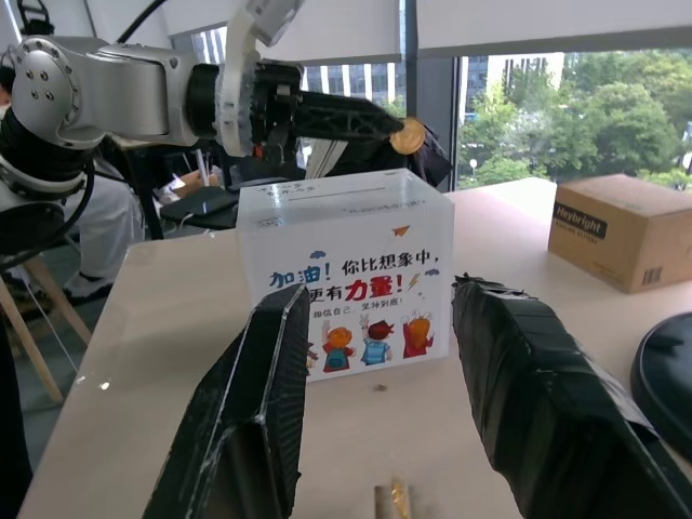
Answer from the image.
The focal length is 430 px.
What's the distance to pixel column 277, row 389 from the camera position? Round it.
~7 cm
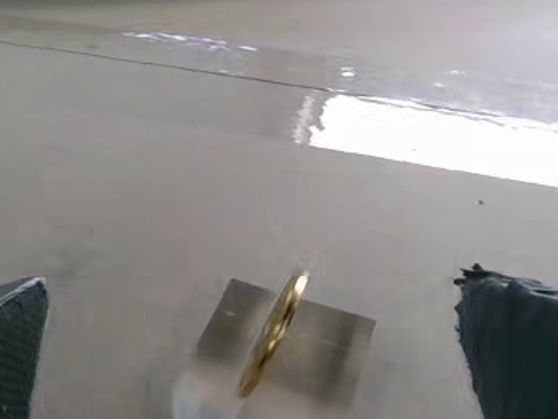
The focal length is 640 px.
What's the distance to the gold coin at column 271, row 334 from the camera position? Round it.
~12 cm
